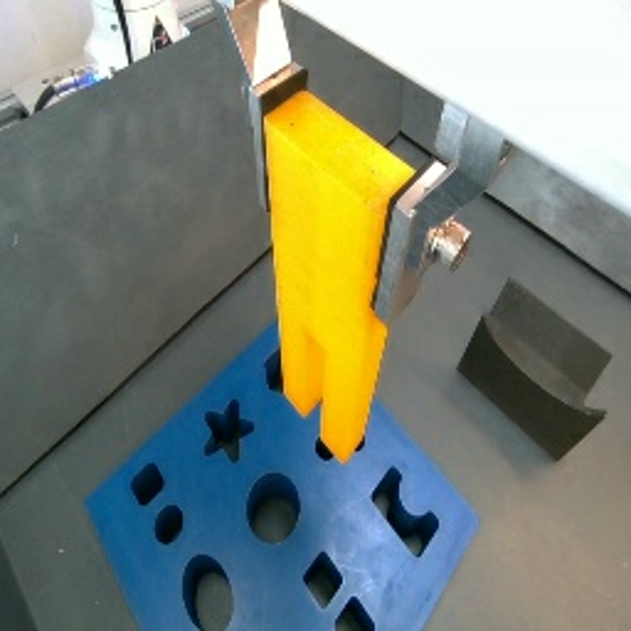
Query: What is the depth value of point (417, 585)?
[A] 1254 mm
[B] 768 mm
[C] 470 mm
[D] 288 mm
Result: D
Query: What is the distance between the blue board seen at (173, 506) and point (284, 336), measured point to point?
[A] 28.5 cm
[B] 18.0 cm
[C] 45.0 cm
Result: B
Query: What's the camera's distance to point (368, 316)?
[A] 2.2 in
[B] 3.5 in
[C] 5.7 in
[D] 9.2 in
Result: C
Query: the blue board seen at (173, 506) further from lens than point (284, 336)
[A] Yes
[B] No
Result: A
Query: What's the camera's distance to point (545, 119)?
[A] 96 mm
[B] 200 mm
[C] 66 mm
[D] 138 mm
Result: C
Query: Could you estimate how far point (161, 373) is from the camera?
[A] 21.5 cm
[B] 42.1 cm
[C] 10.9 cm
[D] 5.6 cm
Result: B
